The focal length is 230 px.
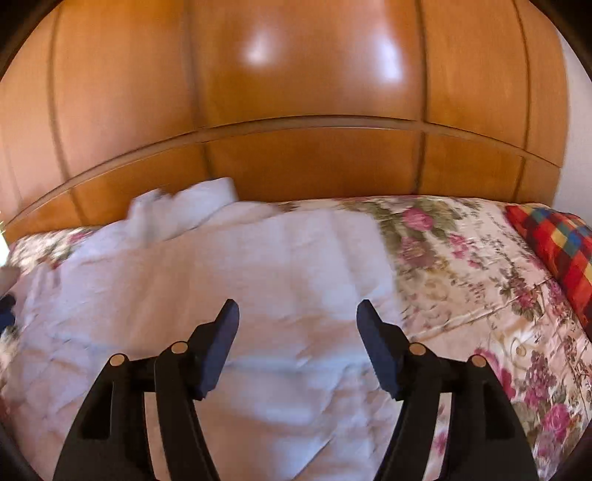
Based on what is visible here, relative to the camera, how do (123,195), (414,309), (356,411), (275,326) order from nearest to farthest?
(356,411) < (275,326) < (414,309) < (123,195)

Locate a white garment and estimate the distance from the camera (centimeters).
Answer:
(222,278), 20.4 centimeters

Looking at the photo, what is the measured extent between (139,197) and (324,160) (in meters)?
0.31

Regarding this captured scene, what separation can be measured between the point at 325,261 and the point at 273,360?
0.10 metres

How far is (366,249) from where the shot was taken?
8.39 inches

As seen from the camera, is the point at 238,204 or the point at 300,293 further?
the point at 238,204

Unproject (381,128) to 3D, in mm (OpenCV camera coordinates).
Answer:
(151, -206, 336)

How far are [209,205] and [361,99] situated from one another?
289 millimetres

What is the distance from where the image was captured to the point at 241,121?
1.045 feet

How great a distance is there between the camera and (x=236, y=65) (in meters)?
0.26

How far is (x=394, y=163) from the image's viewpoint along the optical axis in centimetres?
37.4

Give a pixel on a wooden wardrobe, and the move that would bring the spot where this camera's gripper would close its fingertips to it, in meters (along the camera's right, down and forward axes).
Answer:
[303,93], offset (0.015, -0.278, 0.168)

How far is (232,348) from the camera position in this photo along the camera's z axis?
0.483ft

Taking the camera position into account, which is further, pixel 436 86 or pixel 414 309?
pixel 436 86

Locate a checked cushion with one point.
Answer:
[555, 252]

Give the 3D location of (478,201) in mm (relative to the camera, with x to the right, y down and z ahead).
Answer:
(384, -97, 354)

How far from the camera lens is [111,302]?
184 millimetres

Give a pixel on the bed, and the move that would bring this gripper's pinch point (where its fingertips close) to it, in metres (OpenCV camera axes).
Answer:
(481, 296), offset (0.216, 0.019, 0.065)

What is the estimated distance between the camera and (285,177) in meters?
0.38

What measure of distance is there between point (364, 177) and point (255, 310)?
12.56 inches

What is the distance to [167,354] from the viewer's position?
0.07m
